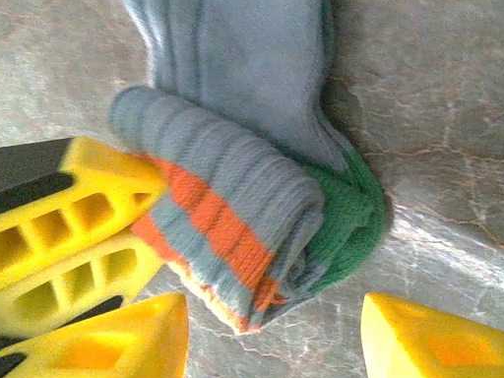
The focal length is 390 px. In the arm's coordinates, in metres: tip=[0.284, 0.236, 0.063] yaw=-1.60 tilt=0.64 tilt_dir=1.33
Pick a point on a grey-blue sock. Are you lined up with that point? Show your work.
Grey-blue sock: at (236, 42)
Where the gripper would land if it went straight down: (331, 260)
Offset right in the image ≈ -0.047 m
Offset up in the image ≈ 0.062 m
Image right, in the arm's axes = (cos(yaw), sin(yaw)) = (cos(-1.60), sin(-1.60)) = (-0.029, -1.000)
Image up, in the arm's axes = (-sin(yaw), cos(yaw)) = (1.000, -0.029)
Move = offset right × image right + offset up × image up = -0.047 × (-0.029, -1.000) + 0.062 × (1.000, -0.029) = (0.063, 0.045) m
Goal = tip + move = (0.284, 0.236) + (0.063, 0.045) = (0.347, 0.281) m
Distance to move = √(0.063² + 0.045²) = 0.077 m
Lined up (within 0.02 m)? 0.077 ≥ 0.02, so no
